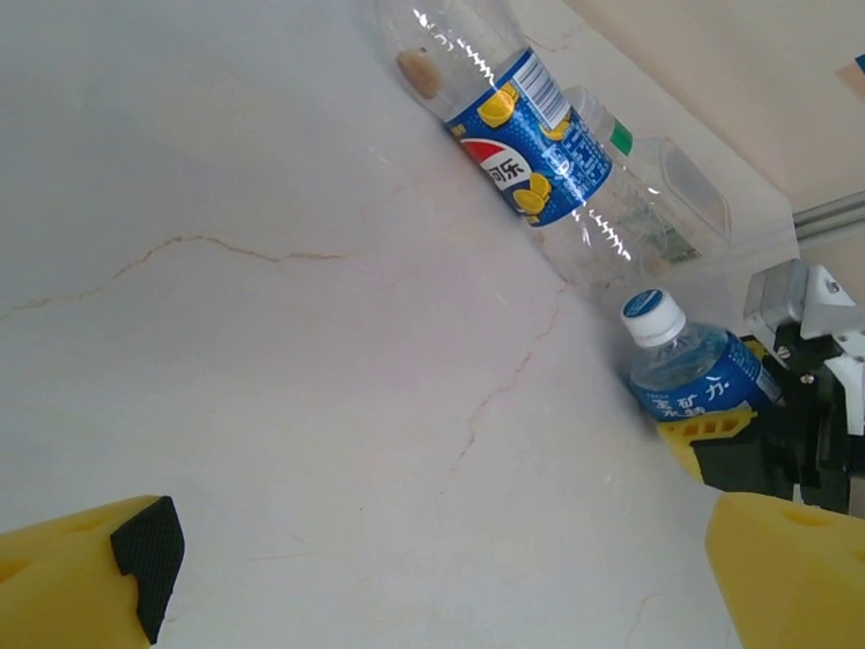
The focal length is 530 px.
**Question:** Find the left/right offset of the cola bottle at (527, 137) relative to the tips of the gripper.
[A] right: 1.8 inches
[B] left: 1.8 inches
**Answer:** A

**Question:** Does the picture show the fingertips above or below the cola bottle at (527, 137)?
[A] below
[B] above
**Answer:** A

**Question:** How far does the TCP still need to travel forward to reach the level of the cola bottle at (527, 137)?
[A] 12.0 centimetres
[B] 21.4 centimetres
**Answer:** B

